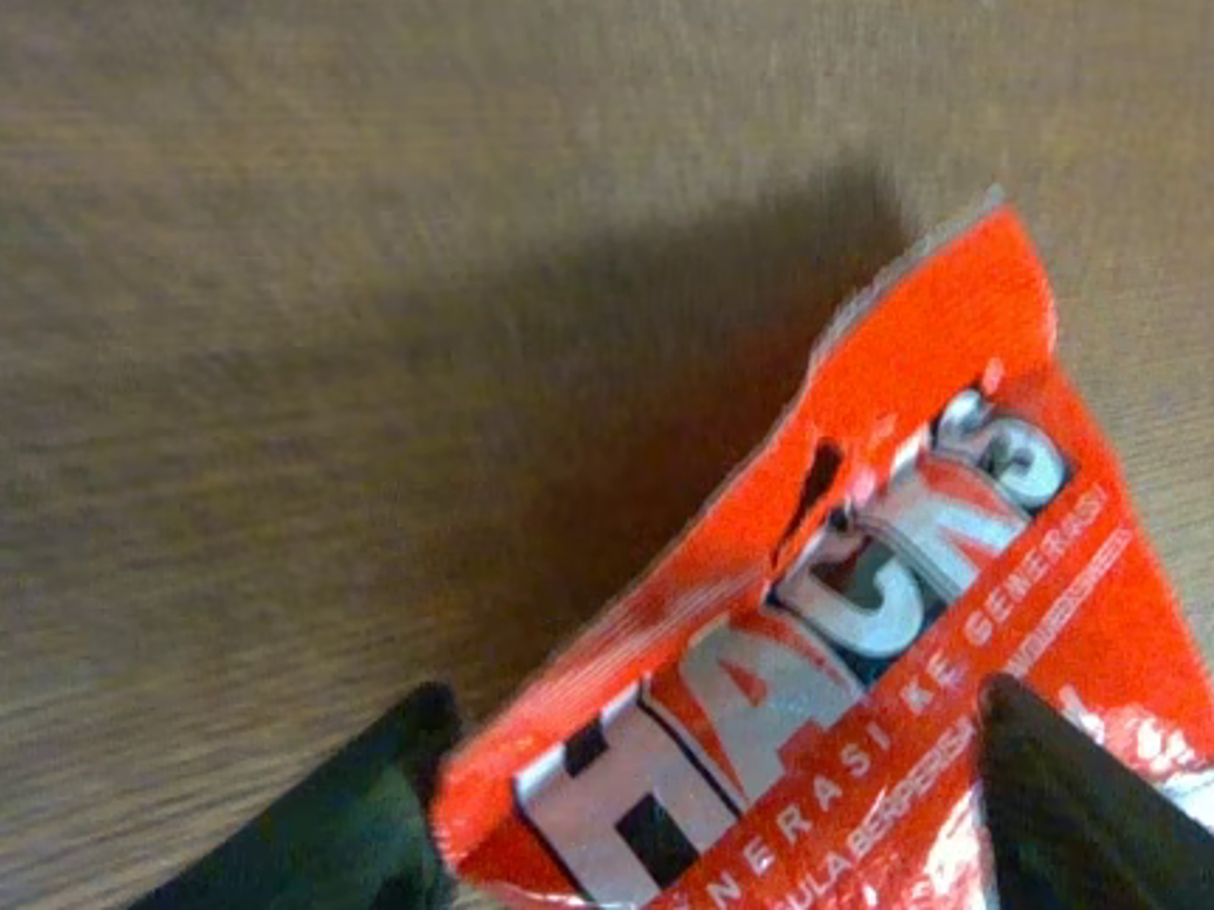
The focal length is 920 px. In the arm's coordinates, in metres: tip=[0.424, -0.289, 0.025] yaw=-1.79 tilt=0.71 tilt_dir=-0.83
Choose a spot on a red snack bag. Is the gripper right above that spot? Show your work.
Red snack bag: at (725, 764)
Spot straight below the gripper: (688, 714)
Gap right in the image ≈ 0.003 m
Gap up in the image ≈ -0.005 m
Image right, in the arm's axes = (cos(yaw), sin(yaw)) = (cos(-1.79), sin(-1.79)) = (-0.217, -0.976)
Image up, in the arm's axes = (-sin(yaw), cos(yaw)) = (0.976, -0.217)
Move = gap right * image right + gap up * image up = 0.003 * (-0.217, -0.976) + (-0.005) * (0.976, -0.217) = (-0.006, -0.002) m
New position = tip + move = (0.424, -0.289) + (-0.006, -0.002) = (0.418, -0.291) m
Distance to move = sqrt((-0.006)^2 + (-0.002)^2) = 0.006 m
Lined up (within 0.02 m)? 0.006 < 0.02, so yes
